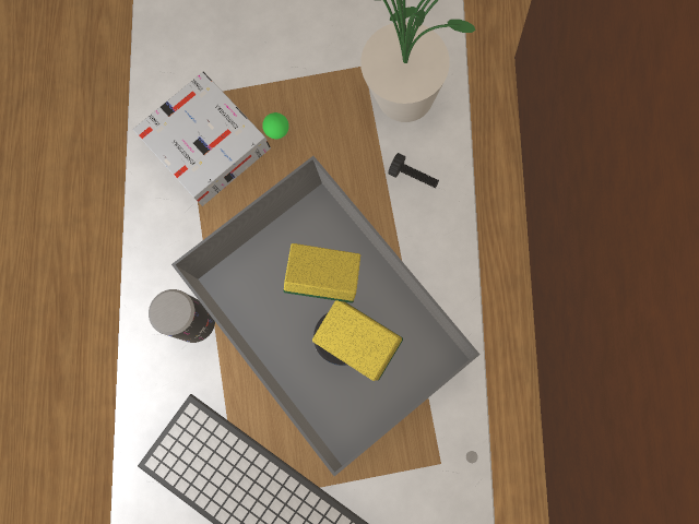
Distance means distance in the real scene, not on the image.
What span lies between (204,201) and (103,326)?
3.623 feet

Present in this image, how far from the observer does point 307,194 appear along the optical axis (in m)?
1.207

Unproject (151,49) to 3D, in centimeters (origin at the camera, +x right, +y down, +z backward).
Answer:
(-33.9, -36.4, -128.5)

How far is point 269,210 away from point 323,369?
0.261 meters

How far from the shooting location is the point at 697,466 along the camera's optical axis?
0.913m

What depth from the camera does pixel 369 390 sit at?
1135 mm

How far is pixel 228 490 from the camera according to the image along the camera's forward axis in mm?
1109

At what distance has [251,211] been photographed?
1.104 metres

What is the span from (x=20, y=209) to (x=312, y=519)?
1584 millimetres

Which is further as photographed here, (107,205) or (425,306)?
(107,205)

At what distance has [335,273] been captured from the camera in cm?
107.5

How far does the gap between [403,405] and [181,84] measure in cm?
65.3

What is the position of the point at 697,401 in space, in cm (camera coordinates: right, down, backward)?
(44.1, 17.7, -90.5)

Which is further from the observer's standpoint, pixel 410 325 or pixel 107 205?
pixel 107 205

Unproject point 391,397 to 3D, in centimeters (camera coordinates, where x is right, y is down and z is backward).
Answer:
(6.5, 20.9, -113.0)

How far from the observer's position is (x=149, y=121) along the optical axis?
1.201 meters

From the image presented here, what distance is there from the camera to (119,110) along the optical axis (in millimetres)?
2301

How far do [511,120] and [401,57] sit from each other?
3.813 ft

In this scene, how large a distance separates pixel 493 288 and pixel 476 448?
3.395 feet

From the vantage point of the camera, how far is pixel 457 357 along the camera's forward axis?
1.134 metres
